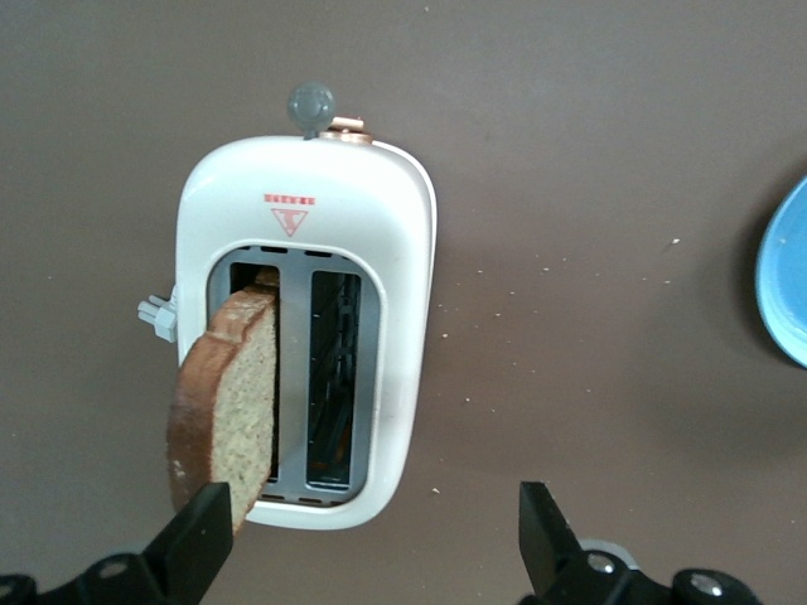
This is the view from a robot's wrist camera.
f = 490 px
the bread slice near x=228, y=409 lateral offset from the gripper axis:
6 centimeters to the left
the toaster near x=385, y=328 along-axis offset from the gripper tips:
8 centimeters
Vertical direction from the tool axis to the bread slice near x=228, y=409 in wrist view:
Up
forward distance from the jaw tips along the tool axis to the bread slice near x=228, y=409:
4 centimeters
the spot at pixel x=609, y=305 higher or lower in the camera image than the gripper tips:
Higher
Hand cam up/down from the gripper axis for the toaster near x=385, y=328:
Up
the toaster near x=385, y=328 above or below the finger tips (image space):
Above
